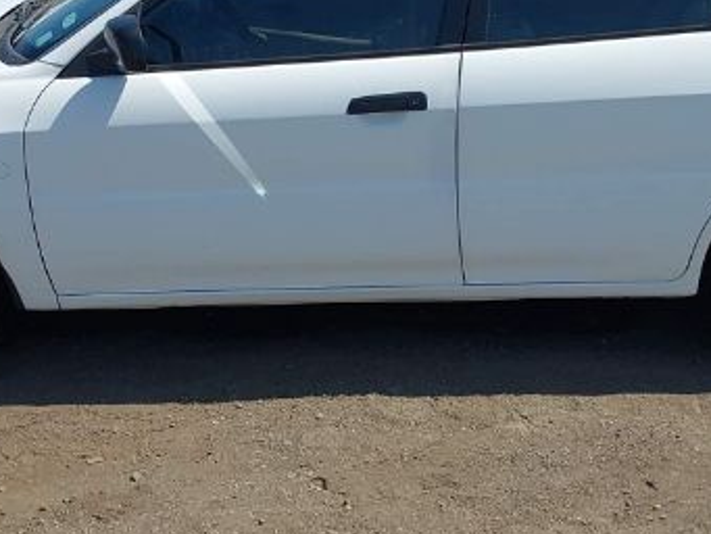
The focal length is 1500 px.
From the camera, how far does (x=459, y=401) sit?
14.9 feet

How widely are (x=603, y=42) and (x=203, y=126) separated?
120cm

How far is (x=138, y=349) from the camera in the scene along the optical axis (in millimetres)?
4985

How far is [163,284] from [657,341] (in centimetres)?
160

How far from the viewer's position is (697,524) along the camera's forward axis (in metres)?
3.86

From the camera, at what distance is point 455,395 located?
4.56m

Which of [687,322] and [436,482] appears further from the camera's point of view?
[687,322]

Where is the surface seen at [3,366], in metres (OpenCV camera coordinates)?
(-1.14, 0.32, 4.91)

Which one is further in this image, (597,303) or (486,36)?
(597,303)

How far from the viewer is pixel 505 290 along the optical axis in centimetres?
455

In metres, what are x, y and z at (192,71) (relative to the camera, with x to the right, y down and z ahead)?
(-0.48, -0.58, 4.40)

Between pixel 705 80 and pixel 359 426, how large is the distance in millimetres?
1418

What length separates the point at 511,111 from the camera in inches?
169

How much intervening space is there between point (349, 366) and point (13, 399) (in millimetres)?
1042

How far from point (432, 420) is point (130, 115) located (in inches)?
49.3

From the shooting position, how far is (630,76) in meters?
4.29

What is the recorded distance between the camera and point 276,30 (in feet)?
14.7

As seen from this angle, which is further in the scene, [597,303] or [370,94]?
[597,303]

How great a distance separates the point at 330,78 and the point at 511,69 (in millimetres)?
529

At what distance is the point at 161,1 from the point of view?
4.43 m

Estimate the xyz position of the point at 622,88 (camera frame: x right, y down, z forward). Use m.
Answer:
(0.77, -0.51, 4.28)
